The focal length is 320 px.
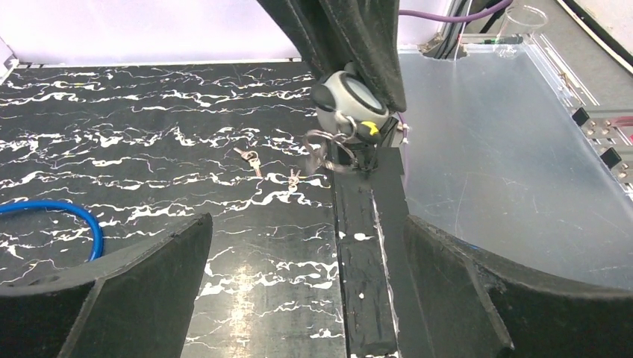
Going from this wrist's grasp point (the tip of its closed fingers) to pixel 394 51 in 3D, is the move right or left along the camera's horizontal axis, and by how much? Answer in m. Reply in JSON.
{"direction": "right", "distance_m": 0.036}

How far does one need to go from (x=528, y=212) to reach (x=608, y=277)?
0.131 meters

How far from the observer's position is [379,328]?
0.425 m

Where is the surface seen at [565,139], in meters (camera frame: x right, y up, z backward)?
(0.499, 0.083, -0.625)

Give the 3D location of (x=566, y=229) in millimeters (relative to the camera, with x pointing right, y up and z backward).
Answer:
(409, -76, -510)

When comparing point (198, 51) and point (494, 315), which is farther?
point (198, 51)

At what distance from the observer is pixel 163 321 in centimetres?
10.2

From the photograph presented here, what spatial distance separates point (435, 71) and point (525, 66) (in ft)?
0.742

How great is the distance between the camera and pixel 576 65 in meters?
2.069

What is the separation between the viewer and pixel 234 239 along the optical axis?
19.50 inches

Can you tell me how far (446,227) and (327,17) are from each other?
0.465 meters

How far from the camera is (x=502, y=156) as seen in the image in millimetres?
599

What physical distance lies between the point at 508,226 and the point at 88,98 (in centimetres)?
84.4

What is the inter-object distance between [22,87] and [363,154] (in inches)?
29.61

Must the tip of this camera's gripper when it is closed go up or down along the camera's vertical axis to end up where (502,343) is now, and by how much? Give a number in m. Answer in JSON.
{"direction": "down", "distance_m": 0.019}

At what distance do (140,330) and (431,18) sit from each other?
0.807 m

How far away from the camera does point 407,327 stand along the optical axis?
0.422 meters

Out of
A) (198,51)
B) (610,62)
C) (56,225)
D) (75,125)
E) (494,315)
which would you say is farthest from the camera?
(610,62)

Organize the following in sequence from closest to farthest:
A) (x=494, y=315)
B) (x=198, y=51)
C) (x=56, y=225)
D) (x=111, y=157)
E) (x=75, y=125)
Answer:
(x=494, y=315), (x=56, y=225), (x=111, y=157), (x=75, y=125), (x=198, y=51)

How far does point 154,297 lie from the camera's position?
96 mm

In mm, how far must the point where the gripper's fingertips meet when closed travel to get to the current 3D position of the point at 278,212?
380

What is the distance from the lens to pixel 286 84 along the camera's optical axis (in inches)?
27.95

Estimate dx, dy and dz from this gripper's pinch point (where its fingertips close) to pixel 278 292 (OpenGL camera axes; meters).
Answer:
(-0.043, -0.137, -0.300)

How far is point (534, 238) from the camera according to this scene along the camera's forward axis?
1.645 feet

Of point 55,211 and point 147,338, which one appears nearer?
point 147,338

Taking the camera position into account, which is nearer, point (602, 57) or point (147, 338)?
point (147, 338)

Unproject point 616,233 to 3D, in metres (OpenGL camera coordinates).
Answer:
(0.487, -0.082, -0.509)
